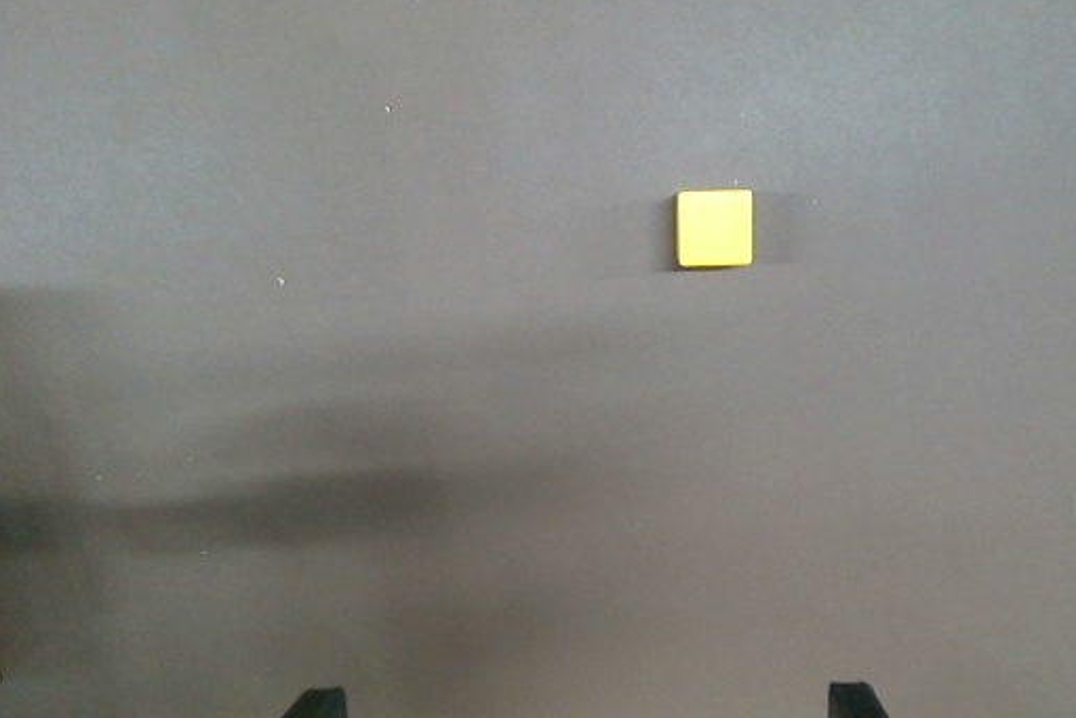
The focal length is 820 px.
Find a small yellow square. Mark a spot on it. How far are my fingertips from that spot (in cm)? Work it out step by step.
Where the fingertips would meet: at (589, 697), depth: about 16.4 cm
Small yellow square: at (714, 220), depth: about 57.6 cm
Forward = object depth - fingertip depth = 57.6 - 16.4 = 41.2 cm
Right of the fingertips: about 6.1 cm
Down from the fingertips: about -18.8 cm
Total distance = sqrt(forward^2 + right^2 + down^2) = sqrt(41.2^2 + 6.1^2 + (-18.8)^2) = 45.7 cm
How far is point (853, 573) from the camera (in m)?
0.657
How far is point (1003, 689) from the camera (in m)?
0.678
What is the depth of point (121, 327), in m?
0.624
